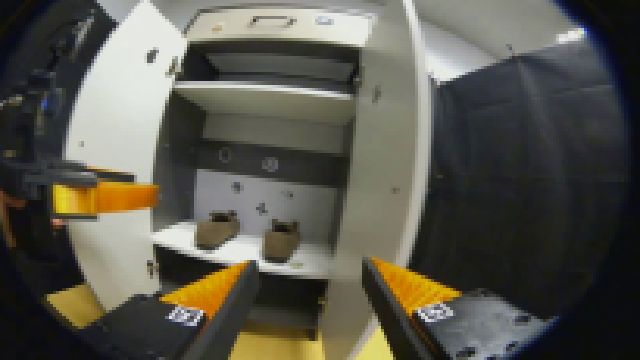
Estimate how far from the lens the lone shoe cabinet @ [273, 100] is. 52 centimeters
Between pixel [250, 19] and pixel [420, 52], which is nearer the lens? pixel [420, 52]
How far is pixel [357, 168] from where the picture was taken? 40 centimeters
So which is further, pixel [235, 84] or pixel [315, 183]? pixel [315, 183]
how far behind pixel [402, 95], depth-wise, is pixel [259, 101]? 30 centimeters
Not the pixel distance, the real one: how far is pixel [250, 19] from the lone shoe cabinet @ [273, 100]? 29 centimeters
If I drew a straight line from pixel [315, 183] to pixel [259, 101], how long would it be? 34 centimeters
